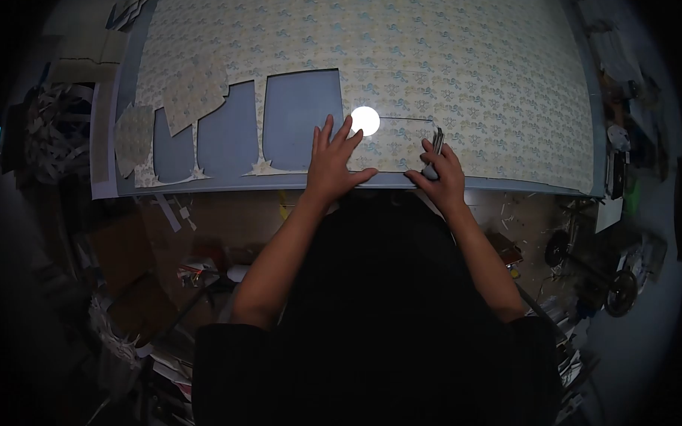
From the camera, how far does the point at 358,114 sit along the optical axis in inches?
58.82

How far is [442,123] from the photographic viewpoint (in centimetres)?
42.1

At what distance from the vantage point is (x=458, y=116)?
41.6 centimetres

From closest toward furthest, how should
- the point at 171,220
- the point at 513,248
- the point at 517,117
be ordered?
the point at 517,117 → the point at 513,248 → the point at 171,220

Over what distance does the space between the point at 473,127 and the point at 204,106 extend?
61.8cm

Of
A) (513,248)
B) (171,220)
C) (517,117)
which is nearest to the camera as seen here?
(517,117)

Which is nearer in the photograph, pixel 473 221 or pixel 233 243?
pixel 473 221

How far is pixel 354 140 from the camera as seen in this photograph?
1.380 feet

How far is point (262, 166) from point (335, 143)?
0.550 ft

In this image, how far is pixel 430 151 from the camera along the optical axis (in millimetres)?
415

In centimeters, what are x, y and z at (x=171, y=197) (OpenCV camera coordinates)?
(-134.8, -11.8, 146.2)

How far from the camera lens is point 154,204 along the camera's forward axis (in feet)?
4.89

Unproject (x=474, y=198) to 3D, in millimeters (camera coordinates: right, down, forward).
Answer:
(884, -92, 1338)

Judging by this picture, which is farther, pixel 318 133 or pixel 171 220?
pixel 171 220

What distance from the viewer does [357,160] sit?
0.45m

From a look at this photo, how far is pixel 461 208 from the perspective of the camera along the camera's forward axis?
405 mm

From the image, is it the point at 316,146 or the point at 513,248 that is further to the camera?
the point at 513,248

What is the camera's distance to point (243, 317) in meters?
0.31

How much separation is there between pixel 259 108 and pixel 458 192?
440mm

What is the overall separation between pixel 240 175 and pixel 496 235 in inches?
60.67

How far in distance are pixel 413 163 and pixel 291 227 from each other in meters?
0.27

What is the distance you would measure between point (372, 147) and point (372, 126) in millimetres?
1211

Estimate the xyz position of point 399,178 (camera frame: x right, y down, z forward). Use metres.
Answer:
(0.123, -0.072, 0.468)
